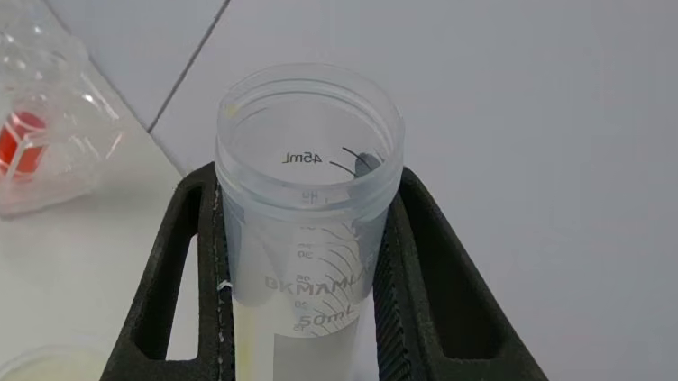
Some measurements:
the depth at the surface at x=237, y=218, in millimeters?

148 mm

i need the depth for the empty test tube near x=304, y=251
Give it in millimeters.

146 mm

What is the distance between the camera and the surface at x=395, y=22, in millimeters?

395 mm

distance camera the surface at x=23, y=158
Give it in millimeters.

344 mm

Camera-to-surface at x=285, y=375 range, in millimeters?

174 mm

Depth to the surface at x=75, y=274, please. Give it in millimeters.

371 mm

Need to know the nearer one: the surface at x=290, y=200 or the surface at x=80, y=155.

the surface at x=290, y=200

